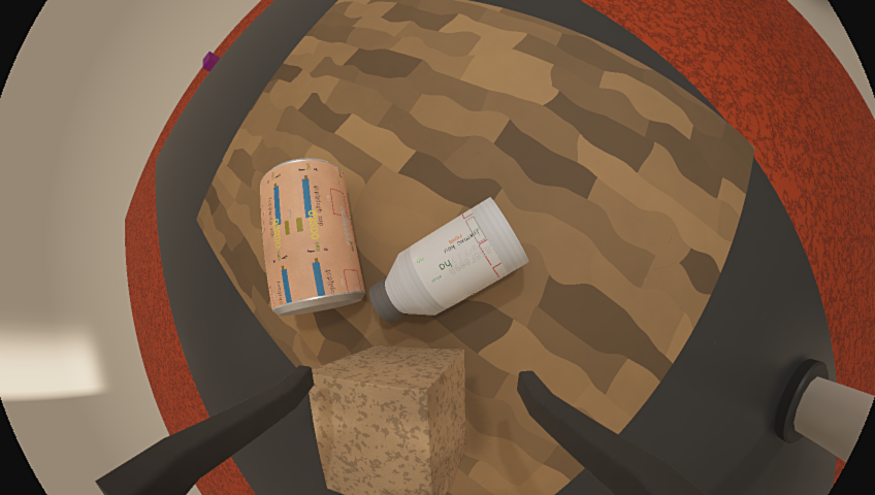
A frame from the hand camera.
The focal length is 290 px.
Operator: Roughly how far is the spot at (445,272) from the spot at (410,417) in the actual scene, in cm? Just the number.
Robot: 8.3
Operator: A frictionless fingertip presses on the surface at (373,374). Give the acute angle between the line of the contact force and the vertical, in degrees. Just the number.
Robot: 90
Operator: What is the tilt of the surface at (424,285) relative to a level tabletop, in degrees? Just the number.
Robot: 16
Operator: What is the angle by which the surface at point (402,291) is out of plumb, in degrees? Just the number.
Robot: 61
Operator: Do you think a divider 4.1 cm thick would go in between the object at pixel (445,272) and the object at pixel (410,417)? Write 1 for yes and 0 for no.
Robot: 0
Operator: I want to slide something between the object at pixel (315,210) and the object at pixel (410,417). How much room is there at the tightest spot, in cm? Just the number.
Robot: 3.8
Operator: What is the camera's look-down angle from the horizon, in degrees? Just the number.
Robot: 72
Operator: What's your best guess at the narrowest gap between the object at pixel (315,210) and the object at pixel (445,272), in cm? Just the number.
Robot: 0.8
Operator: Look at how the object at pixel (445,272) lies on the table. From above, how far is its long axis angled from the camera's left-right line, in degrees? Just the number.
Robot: 29
